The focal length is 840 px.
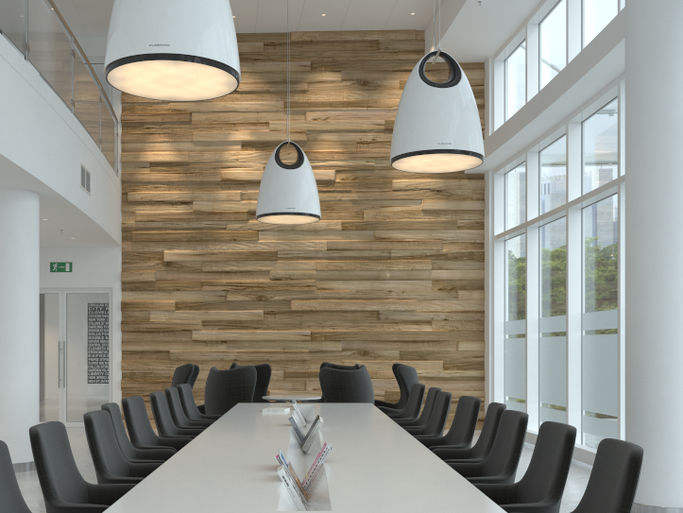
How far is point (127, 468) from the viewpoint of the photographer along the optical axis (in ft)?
16.5

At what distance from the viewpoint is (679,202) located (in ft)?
22.3

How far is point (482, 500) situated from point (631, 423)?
4.00 meters

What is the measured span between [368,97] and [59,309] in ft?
20.9

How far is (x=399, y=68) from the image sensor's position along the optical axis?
14544 mm

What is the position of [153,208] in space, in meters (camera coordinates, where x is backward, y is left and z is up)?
(-14.28, 3.20, 0.82)

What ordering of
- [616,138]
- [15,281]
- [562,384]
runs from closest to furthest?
[15,281] → [616,138] → [562,384]

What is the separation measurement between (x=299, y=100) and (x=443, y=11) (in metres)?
2.74

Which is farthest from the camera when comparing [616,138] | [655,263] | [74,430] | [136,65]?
[74,430]

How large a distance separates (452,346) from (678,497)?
24.9ft

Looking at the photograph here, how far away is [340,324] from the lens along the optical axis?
14.1 m

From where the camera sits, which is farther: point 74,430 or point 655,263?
point 74,430

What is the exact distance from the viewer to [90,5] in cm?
1338

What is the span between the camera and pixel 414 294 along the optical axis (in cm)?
1417

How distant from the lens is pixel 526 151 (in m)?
12.6

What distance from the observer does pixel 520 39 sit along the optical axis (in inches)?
526

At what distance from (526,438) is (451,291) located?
3395 millimetres

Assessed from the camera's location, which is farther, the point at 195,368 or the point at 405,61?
the point at 405,61

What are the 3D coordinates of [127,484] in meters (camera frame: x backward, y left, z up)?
(-4.32, 1.14, -1.21)

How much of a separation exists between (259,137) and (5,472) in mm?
11492

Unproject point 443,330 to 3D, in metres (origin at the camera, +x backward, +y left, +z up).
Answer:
(-14.09, -1.71, -1.24)

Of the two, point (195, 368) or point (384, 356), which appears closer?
point (195, 368)

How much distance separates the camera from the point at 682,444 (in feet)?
21.6
